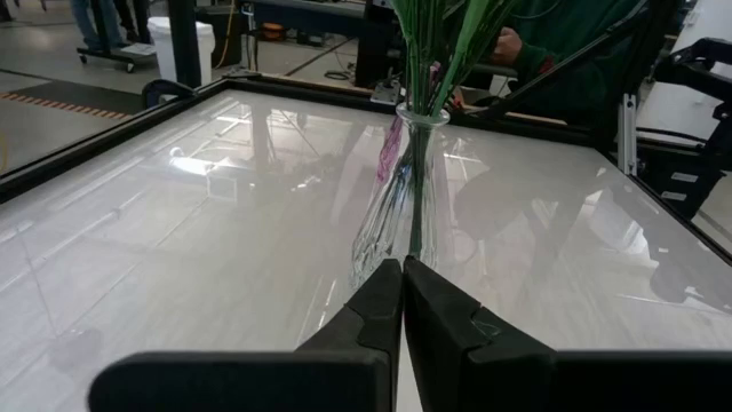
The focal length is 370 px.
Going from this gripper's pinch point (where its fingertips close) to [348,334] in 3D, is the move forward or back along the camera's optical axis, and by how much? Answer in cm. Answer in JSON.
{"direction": "back", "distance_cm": 4.7}

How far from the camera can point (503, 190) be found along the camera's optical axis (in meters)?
0.524

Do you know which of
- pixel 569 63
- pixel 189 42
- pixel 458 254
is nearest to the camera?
pixel 458 254

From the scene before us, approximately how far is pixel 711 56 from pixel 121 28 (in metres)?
4.767

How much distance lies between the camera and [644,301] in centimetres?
35.6

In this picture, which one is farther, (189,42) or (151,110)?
(189,42)

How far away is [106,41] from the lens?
12.030 ft

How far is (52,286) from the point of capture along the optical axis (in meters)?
0.277

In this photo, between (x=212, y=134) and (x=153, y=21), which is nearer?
(x=212, y=134)

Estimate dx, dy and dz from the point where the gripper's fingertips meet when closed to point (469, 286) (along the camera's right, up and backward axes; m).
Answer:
(0.082, -0.051, -0.232)

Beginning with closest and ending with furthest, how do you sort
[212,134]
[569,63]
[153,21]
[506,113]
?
[212,134], [569,63], [506,113], [153,21]

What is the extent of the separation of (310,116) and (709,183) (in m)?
0.818

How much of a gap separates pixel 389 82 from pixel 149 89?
1.623 ft

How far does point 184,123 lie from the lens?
0.574m

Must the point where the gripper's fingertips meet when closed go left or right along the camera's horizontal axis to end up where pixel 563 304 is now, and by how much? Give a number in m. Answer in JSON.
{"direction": "right", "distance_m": 0.168}

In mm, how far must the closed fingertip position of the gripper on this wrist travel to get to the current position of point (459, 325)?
44

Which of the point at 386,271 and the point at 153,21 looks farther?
the point at 153,21

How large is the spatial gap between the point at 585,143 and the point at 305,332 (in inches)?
27.93

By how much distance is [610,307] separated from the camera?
0.343 metres

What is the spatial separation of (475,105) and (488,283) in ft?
1.896

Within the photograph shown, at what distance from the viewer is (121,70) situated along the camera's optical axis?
12.944 ft

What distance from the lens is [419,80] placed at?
22.0 centimetres

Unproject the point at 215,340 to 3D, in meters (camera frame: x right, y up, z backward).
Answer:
(-0.107, -0.091, -0.257)

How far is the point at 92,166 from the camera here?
428 mm

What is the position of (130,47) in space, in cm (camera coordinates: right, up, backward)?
(-245.5, 168.1, -378.0)

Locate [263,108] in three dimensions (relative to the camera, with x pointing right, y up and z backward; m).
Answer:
(-0.194, 0.188, -0.680)

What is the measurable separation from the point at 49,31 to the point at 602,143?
22.114 feet
